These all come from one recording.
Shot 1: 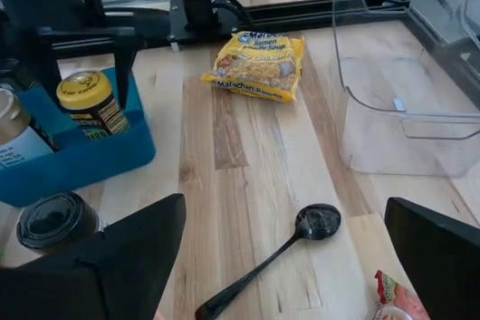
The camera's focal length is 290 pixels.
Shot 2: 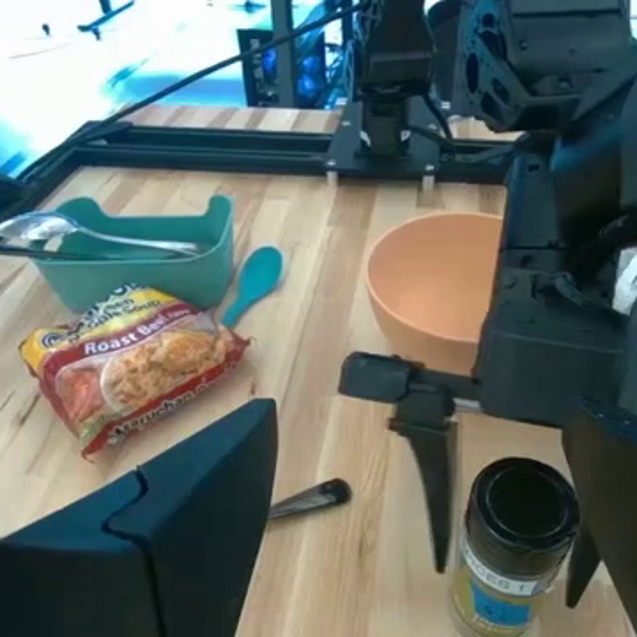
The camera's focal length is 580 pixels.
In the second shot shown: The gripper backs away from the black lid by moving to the left.
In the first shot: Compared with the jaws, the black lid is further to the left in the image.
